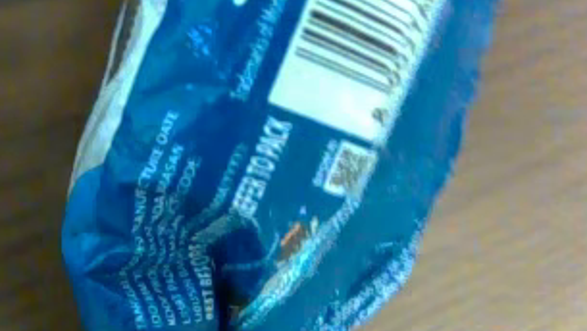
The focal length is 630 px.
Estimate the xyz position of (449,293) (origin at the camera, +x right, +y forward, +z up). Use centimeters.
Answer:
(3.0, 13.5, -2.6)

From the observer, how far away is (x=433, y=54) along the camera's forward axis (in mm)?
84

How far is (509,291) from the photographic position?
144 mm

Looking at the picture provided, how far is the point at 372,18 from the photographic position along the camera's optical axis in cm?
7.7

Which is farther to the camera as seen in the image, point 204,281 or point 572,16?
point 572,16

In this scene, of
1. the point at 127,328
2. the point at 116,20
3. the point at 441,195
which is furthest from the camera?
the point at 441,195

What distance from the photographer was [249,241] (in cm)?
7.7

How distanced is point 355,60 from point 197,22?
0.77 inches

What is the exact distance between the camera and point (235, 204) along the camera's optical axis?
2.94 inches

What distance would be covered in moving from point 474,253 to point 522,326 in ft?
0.08

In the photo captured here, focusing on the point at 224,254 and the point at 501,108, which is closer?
the point at 224,254

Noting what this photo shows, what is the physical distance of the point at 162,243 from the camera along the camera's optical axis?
0.07 meters

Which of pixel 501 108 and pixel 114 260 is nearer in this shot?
pixel 114 260

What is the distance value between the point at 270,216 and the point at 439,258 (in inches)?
2.54

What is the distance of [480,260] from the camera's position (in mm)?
138

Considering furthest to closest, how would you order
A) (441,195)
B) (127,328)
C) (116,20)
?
(441,195) → (116,20) → (127,328)

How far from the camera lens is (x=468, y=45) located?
0.09 meters

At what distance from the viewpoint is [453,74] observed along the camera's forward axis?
3.43 inches

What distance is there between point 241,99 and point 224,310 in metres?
0.03

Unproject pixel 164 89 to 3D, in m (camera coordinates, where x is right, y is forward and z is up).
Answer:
(-0.015, 0.070, 0.009)

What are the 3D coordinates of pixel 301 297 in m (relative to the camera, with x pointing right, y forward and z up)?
(0.001, 0.084, -0.017)

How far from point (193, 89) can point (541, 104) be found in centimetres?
9.3
